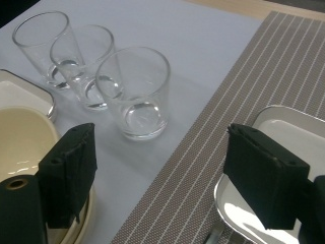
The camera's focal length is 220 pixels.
**Question:** Which one is closer up, the surface at (278, 108) or the surface at (228, 86)? Answer in a sentence.
**Answer:** Of the surface at (278, 108) and the surface at (228, 86), the one in front from the camera's view is the surface at (278, 108).

**Question:** How far into the scene is the surface at (265, 127), counting from the camera? Answer in a sentence.
**Answer:** The surface at (265, 127) appears at a camera distance of 26.6 cm.

**Question:** What depth does the camera see the small white tray at (317, 142) at? Answer in a sentence.
**Answer:** The small white tray at (317, 142) appears at a camera distance of 25.4 cm.

**Question:** Report the depth value at the surface at (321, 111). Answer in a sentence.
**Answer:** As far as I can tell, the surface at (321, 111) is 27.7 cm from the camera.

**Question:** Depth reading at the surface at (11, 22)? Use a full sentence.
**Answer:** The distance between the camera and the surface at (11, 22) comes out to 42.0 cm.

